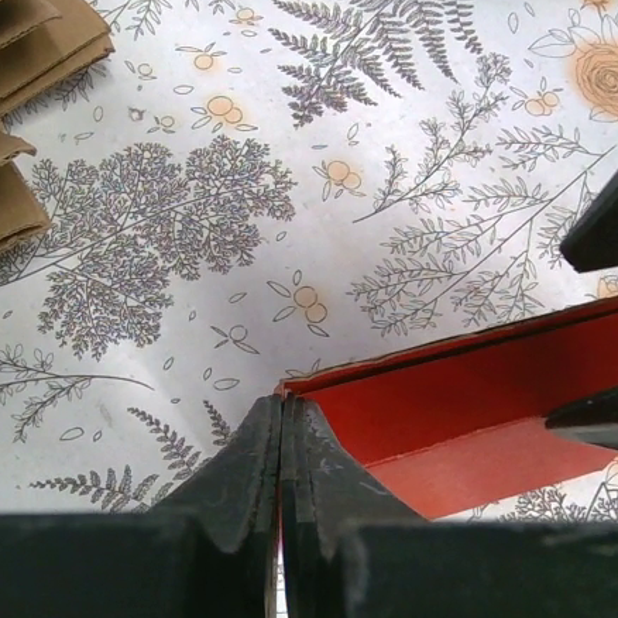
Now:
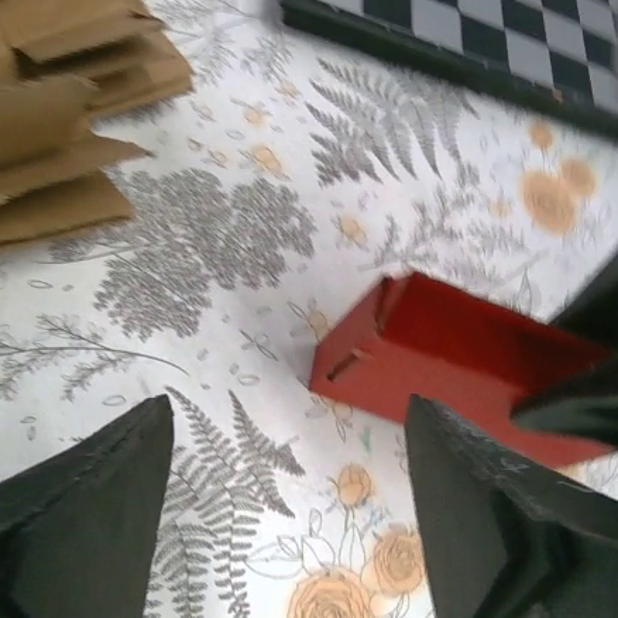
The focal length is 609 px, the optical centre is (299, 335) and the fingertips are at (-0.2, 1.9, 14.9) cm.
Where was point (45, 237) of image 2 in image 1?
out of view
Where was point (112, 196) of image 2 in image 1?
[22, 204]
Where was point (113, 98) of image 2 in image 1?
[20, 81]
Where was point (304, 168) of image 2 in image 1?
[273, 111]
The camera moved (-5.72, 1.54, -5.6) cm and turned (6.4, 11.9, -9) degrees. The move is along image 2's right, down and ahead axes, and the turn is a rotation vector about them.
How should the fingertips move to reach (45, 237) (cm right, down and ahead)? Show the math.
In image 1: out of view, so can't triangulate
Estimated depth ≈ 23.0 cm
Right of the camera = (x - centre x) · depth / focal length = (45 - 299) · 23.0 / 609 = -9.6 cm
Down from the camera = (y - centre y) · depth / focal length = (237 - 335) · 23.0 / 609 = -3.7 cm
Offset = (right, down, depth) - fingertips = (-9.6, -3.7, 23.0) - (-0.2, 1.9, 14.9) = (-9.4, -5.6, 8.1) cm
Between the fingers? no
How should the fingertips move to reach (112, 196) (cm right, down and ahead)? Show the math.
In image 1: (22, 204)
Lens distortion: small
With the camera's turn undone = (22, 204) rotated by (-6.4, -11.9, 9) degrees = (-117, 206)
Disparity in x = -117 - 112 = -229 px
Pixels from centre = -117 - 299 = -416 px
Depth = (focal length · move right - pixels from centre · move ahead) / disparity = (609 · (-5.72) - (-416) · (-5.6)) / (-229) = (-3483.48 - 2329.6) / (-229) = -5813.08 / (-229) = 25.4 cm
Right of the camera = (x - centre x) · depth / focal length = (112 - 299) · 25.4 / 609 = -7.8 cm
Down from the camera = (y - centre y) · depth / focal length = (196 - 335) · 25.4 / 609 = -5.8 cm
Offset = (right, down, depth) - fingertips = (-7.8, -5.8, 25.4) - (-0.2, 1.9, 14.9) = (-7.6, -7.7, 10.5) cm
Between the fingers? no
